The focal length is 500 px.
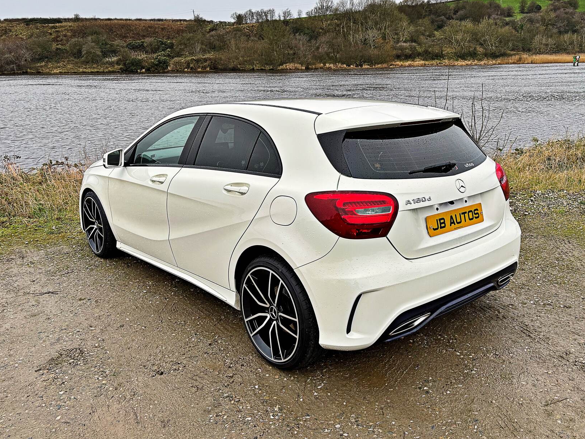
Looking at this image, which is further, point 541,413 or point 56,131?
point 56,131

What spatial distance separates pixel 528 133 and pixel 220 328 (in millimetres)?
15462

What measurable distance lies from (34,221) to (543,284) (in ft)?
20.7

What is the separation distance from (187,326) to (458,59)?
2961 inches

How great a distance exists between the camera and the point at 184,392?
3.04 meters

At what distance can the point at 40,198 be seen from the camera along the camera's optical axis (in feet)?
26.0

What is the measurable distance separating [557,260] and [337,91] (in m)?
28.0

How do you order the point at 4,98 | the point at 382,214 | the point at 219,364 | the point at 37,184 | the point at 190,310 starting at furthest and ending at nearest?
the point at 4,98 → the point at 37,184 → the point at 190,310 → the point at 219,364 → the point at 382,214

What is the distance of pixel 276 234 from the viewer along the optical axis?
2890 millimetres

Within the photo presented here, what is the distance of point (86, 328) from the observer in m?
3.88

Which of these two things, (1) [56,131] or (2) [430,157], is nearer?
(2) [430,157]

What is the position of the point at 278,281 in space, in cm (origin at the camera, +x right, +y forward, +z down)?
(-8, 301, 37)

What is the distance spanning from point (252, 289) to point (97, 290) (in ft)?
6.58

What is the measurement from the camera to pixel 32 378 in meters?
3.26

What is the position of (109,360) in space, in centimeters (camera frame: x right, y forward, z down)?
(-122, 342, 94)

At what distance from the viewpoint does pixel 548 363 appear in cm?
317

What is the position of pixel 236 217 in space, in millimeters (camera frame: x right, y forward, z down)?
(-357, 3214, -11)

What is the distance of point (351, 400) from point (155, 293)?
2.20 m

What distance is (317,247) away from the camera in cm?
270

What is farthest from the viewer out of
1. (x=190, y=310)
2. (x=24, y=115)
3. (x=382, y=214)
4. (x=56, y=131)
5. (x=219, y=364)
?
(x=24, y=115)

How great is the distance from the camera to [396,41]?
7721 cm

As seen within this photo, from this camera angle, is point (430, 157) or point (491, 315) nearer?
point (430, 157)

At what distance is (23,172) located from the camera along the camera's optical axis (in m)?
10.4
